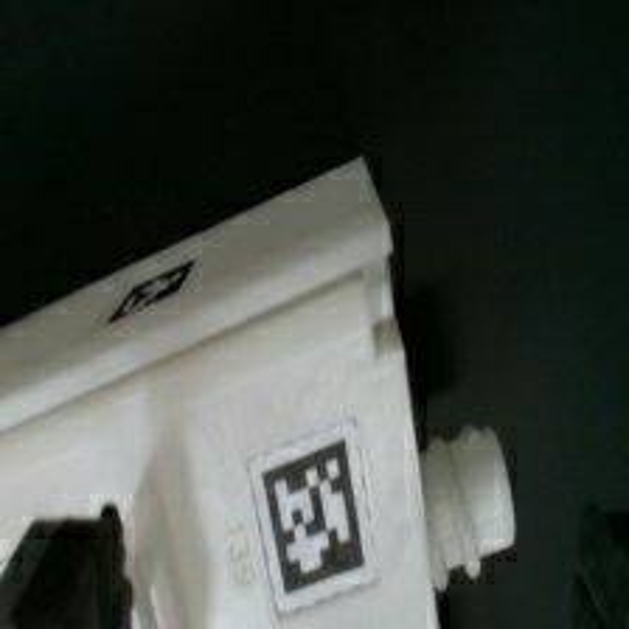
What depth would a depth sensor at the camera report for pixel (60, 175)? Reply in plain English.
Answer:
That's 147 millimetres.
What depth would a depth sensor at the camera report for pixel (124, 315)? Reply in plain English.
Answer:
That's 115 millimetres.
What depth would a depth sensor at the camera report for pixel (183, 189)? Reply in plain English.
Answer:
That's 148 millimetres.
What depth would a depth sensor at the camera report for pixel (537, 186)? Reply in plain English.
Answer:
That's 148 millimetres.
What depth would a depth sensor at the camera report for pixel (29, 470)? Reply in plain English.
Answer:
That's 105 millimetres.
What depth would a depth sensor at the camera report for pixel (363, 327)? Reply in plain English.
Answer:
That's 96 millimetres.
need distance pixel (60, 175) to pixel (183, 189)
Reply in plain English.
Answer:
Straight line: 40 millimetres.
